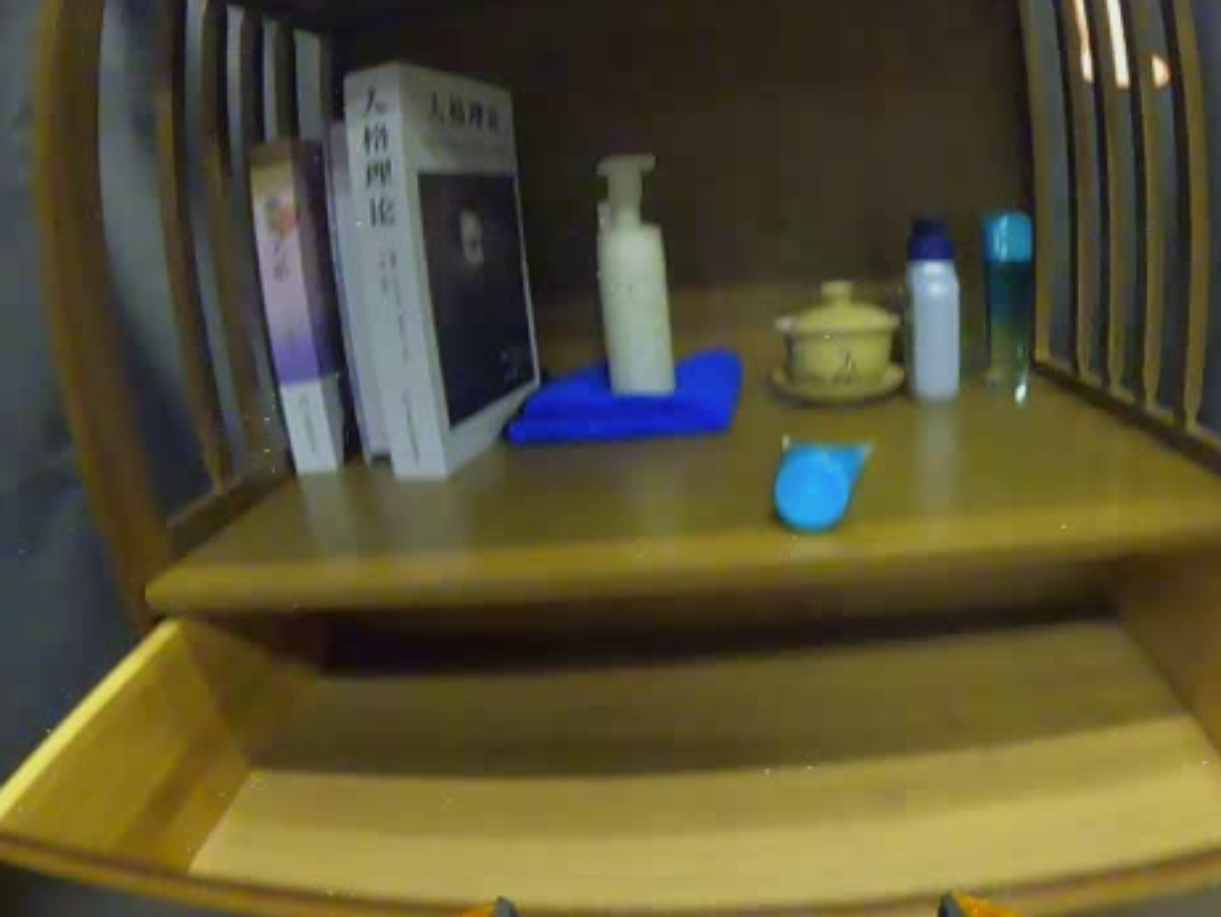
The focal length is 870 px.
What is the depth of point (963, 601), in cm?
49.3
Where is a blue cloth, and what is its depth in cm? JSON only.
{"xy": [572, 413], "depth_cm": 51.1}
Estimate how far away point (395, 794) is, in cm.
36.7
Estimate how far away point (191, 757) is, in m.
0.33
